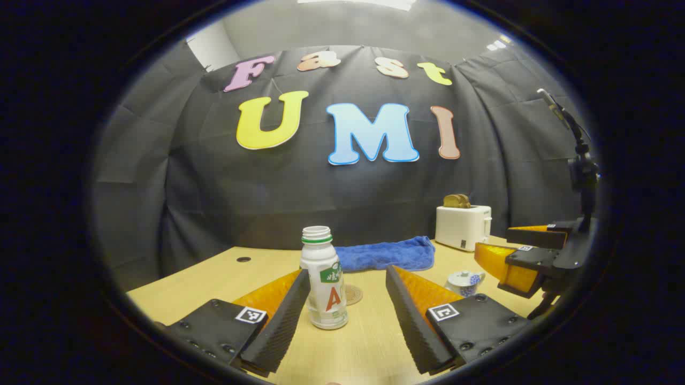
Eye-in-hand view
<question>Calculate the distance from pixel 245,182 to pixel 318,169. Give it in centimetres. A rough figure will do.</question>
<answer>32 centimetres.</answer>
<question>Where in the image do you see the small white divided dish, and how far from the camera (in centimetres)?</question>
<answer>This image doesn't seem to have a small white divided dish in it.</answer>
